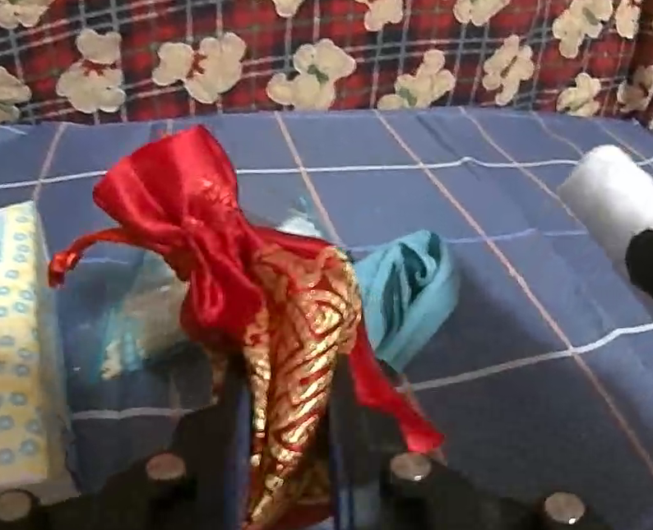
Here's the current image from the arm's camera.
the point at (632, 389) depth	0.20 m
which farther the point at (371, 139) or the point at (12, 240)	the point at (371, 139)
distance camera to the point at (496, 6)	0.40 m
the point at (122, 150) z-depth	0.33 m
